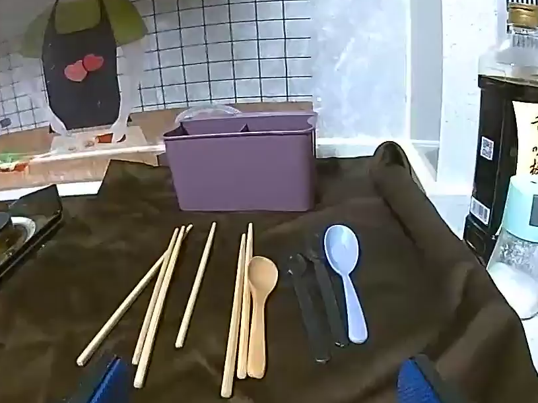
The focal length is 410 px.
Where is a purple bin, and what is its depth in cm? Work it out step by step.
Pixel: (241, 163)
Edge pixels: (168, 161), (314, 161)
Apparent size = 314 − 168 = 146 px
Actual size ≈ 18.2 cm
Depth = focal length × actual size ÷ apparent size = 410 × 18.2 ÷ 146 = 51.1 cm
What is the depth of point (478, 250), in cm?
37.6
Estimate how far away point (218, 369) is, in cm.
28.2
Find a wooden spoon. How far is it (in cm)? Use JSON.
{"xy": [260, 270], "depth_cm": 38.6}
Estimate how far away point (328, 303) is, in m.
0.337
